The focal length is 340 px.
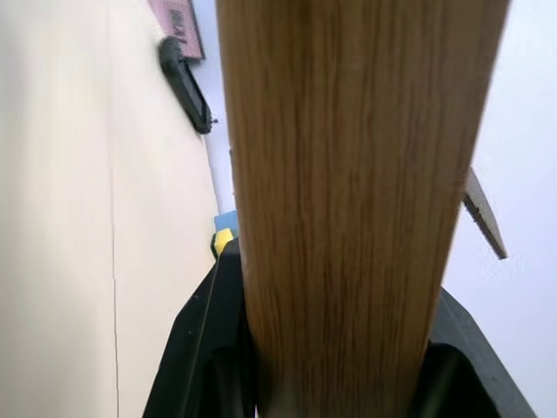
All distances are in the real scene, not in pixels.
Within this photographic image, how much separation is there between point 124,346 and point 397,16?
10.45 inches

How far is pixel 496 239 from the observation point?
81 mm

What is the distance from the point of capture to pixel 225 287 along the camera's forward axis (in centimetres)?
6.8

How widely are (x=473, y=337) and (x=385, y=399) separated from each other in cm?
1.9

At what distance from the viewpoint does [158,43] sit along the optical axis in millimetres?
573

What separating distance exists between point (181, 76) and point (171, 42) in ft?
0.182

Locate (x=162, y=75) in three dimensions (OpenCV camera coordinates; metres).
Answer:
(-0.182, -0.216, 0.556)

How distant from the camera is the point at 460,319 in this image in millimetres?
64

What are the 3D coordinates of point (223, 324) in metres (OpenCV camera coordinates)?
(-0.009, 0.020, 0.059)

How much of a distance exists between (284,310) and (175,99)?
0.606 metres

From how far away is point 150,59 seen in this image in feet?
1.688

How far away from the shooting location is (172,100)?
584 mm

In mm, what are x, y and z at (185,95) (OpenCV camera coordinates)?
(-154, -196, 595)

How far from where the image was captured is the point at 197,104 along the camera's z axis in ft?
2.077

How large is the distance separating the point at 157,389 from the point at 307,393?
2.6cm

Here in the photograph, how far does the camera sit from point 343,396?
60 millimetres

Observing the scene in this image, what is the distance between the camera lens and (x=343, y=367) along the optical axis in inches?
2.26
